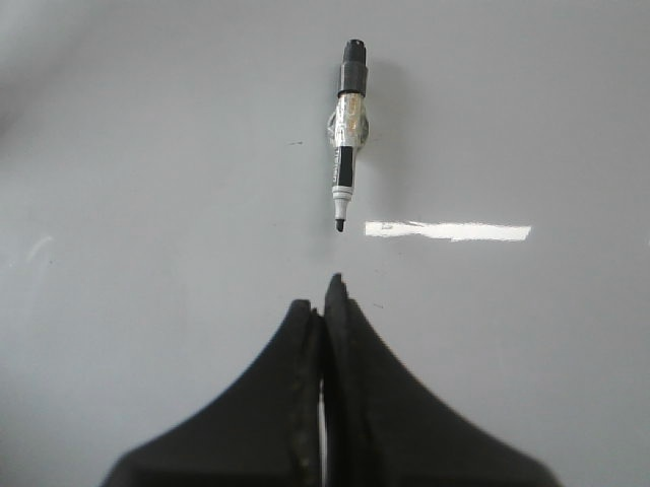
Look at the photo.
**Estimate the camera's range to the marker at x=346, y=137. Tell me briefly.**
The distance from the camera to the marker at x=346, y=137 is 0.341m.

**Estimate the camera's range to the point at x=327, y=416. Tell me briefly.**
The distance from the camera to the point at x=327, y=416 is 0.105m.

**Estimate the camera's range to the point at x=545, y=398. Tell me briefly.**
The distance from the camera to the point at x=545, y=398 is 0.346m.

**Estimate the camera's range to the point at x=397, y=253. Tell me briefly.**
The distance from the camera to the point at x=397, y=253 is 0.358m.

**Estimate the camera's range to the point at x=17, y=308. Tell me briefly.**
The distance from the camera to the point at x=17, y=308 is 0.354m.

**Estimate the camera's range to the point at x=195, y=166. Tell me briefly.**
The distance from the camera to the point at x=195, y=166 is 0.366m.

